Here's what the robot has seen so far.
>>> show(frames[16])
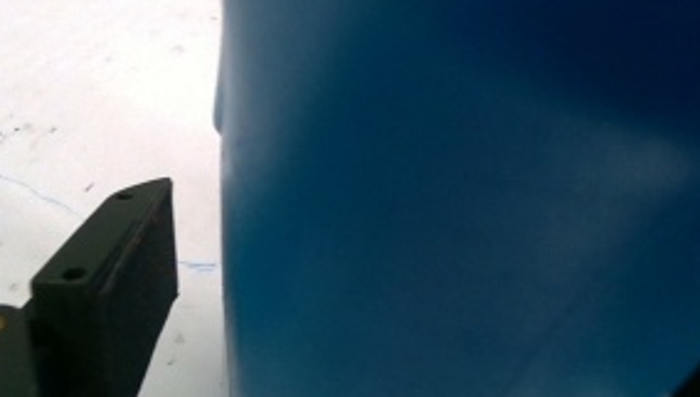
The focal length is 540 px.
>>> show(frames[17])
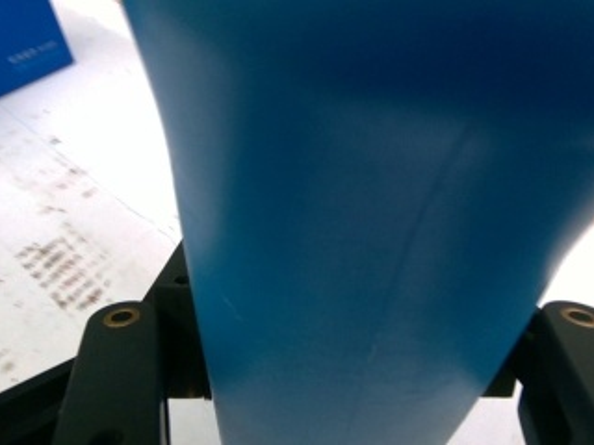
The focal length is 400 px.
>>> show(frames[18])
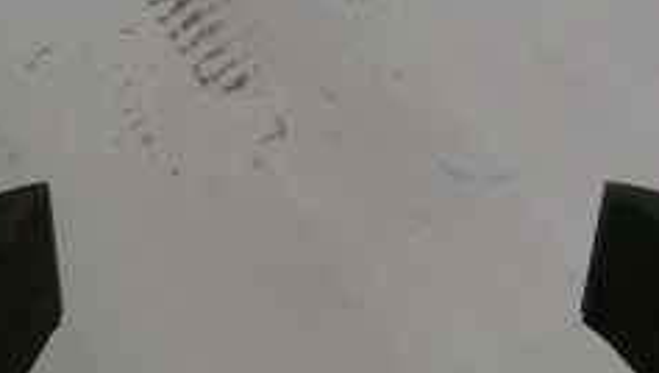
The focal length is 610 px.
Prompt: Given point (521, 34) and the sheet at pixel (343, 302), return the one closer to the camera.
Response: The sheet at pixel (343, 302) is in front.

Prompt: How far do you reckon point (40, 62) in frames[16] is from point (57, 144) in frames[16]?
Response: Just about 0.064 m.

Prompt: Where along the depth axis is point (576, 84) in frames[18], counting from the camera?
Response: It's about 0.334 m away.

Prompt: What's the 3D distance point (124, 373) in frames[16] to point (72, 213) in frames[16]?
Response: ~0.141 m

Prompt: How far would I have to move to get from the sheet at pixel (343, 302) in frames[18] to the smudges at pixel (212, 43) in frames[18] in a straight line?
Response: Just about 0.151 m.

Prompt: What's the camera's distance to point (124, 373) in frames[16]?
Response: 0.076 m, roughly.

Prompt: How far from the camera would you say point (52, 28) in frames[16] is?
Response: It's roughly 0.273 m from the lens.

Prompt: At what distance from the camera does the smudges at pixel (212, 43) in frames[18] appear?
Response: I'd say 0.319 m.

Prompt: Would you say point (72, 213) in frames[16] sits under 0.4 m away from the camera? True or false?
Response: true

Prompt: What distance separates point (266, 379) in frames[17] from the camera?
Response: Point (266, 379) in frames[17] sits about 0.068 m away.

